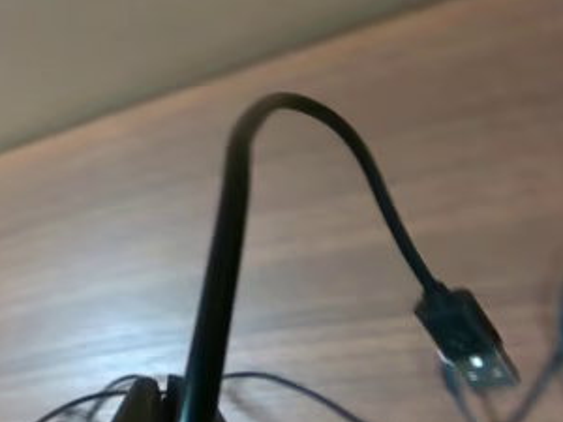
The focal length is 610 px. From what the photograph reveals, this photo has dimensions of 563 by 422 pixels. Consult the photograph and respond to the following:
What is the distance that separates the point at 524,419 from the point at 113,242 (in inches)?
13.28

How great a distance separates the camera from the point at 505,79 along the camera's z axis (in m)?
0.449

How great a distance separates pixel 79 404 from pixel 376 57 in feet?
1.223

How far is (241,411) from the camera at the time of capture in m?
0.446

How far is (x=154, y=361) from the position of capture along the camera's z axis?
0.484 m

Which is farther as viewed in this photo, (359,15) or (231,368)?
(359,15)

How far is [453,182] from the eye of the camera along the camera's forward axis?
0.440 meters

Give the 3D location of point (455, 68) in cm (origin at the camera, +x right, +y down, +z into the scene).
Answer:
(12.3, -10.4, 46.5)

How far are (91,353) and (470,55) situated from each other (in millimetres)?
381

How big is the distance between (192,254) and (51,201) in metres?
0.179

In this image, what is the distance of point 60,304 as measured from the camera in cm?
53.6

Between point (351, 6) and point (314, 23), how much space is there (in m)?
0.033

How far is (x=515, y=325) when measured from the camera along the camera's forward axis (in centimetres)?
40.1

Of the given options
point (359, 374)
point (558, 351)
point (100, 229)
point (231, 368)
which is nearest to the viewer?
point (558, 351)

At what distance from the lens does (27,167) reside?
1.992 ft

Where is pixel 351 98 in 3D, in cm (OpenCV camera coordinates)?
(5.2, -8.8, 48.9)

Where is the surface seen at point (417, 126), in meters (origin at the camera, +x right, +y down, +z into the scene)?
(0.096, -0.062, 0.462)

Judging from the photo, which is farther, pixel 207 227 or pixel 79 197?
pixel 79 197

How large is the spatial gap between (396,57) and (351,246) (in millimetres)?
152

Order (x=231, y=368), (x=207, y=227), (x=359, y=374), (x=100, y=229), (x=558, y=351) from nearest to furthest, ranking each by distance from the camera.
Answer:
(x=558, y=351) → (x=359, y=374) → (x=231, y=368) → (x=207, y=227) → (x=100, y=229)

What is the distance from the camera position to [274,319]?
1.503 feet

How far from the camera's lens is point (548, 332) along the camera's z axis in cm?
39.4

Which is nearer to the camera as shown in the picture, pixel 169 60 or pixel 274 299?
pixel 274 299
